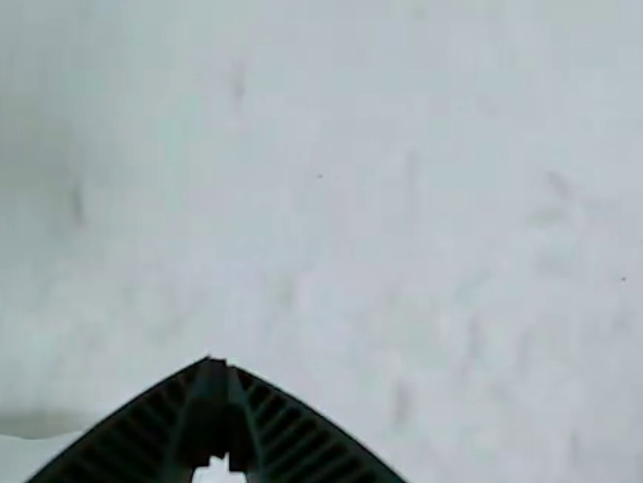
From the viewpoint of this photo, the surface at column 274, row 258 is 7.2 in away.
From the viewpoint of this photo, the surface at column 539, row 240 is 7.5 in away.
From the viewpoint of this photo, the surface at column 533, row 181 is 7.5 in away.
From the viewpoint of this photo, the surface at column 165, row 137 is 7.0 in away.
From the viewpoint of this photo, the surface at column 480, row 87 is 7.3 in away.
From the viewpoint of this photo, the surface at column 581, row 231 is 7.6 in away.
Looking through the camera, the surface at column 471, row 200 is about 7.4 in away.
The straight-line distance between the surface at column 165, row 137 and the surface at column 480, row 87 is 3.3 in.
